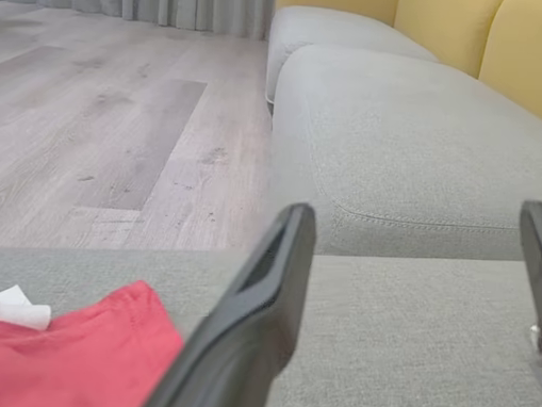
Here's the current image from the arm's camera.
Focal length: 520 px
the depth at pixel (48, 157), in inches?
About 56.2 inches from the camera.
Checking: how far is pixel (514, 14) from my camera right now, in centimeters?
That's 132.7 centimeters.
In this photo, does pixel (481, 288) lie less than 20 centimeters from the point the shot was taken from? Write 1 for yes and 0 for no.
0
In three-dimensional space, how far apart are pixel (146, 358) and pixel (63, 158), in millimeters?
It's about 1260 millimeters.
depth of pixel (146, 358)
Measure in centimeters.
It's roughly 27.1 centimeters from the lens.
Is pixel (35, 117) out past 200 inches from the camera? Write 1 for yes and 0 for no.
0
